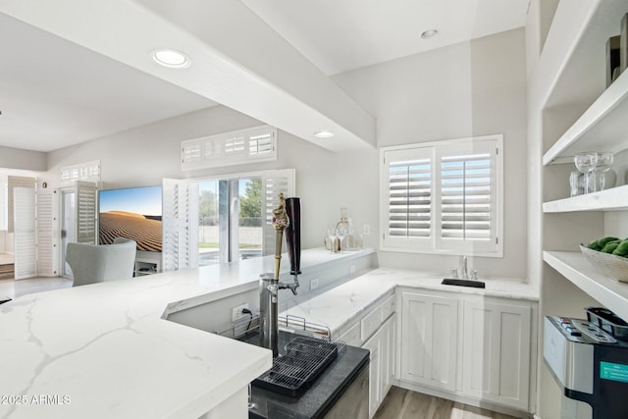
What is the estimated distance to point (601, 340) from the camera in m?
1.23

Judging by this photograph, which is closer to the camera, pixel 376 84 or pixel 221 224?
pixel 376 84

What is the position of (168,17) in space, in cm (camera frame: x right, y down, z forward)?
(-56, -74, 118)

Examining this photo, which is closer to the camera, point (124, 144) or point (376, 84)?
point (376, 84)

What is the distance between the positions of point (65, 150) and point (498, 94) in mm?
8360

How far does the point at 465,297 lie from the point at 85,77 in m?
4.54

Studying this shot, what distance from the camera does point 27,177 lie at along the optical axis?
25.5 feet

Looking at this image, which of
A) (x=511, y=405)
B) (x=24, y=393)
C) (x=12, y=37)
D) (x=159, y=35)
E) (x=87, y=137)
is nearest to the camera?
(x=24, y=393)

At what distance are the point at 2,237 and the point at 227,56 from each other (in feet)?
33.9

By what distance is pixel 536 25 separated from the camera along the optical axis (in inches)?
88.4

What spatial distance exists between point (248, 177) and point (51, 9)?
3.26m

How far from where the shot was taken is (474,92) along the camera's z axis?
2.93 metres

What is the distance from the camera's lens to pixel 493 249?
9.33 ft

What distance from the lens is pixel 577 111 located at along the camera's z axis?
6.26 ft

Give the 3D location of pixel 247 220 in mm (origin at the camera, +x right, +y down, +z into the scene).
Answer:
(-1023, 167, 4738)

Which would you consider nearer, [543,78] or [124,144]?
[543,78]

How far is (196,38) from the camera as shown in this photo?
1.30 m

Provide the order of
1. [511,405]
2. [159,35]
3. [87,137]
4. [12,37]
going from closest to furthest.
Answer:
[159,35] → [511,405] → [12,37] → [87,137]

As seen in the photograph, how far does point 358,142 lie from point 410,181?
2.21ft

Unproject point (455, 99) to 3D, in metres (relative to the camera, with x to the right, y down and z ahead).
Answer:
(1.39, -1.08, 3.02)

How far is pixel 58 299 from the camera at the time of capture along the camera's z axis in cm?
137

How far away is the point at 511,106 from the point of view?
2781 mm

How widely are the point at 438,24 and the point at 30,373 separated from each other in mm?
3347
